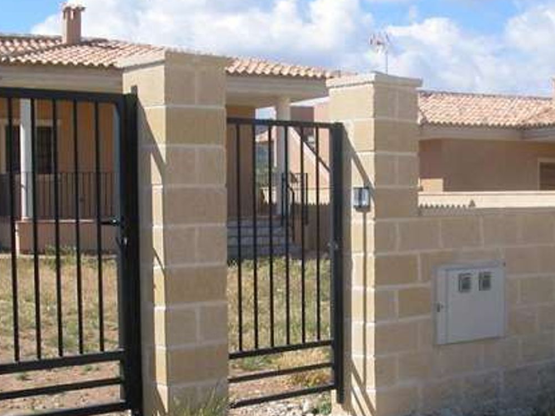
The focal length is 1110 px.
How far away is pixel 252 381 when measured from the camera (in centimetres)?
848

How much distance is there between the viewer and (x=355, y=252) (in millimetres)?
7708

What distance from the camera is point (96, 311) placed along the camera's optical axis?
12.1 m

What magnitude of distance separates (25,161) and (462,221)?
14913mm

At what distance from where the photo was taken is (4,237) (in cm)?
2188

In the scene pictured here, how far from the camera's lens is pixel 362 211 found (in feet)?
25.2

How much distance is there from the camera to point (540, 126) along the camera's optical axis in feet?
105

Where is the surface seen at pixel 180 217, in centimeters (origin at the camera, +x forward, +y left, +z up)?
(637, 55, -6)

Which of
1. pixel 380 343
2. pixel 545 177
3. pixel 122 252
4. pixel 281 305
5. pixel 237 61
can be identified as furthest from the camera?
pixel 545 177

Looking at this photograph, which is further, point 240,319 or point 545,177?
point 545,177

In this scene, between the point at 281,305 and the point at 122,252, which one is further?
the point at 281,305

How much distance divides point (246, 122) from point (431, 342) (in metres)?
2.20

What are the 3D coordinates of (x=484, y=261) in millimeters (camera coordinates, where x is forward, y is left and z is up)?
(8381, -1564, -402)

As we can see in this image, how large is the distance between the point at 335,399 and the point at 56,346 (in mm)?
3521

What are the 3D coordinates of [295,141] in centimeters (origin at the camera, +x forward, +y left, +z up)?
(2719, -44, 160)

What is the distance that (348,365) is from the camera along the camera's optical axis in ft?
25.3

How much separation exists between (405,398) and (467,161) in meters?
24.7

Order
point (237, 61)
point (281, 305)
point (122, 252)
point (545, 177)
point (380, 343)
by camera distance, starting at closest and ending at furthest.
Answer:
point (122, 252), point (380, 343), point (281, 305), point (237, 61), point (545, 177)

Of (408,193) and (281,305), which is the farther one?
(281,305)

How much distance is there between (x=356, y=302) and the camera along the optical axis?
7718 mm

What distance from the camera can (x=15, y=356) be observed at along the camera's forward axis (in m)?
6.07

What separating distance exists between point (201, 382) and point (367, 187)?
198 cm

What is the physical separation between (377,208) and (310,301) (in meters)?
5.26
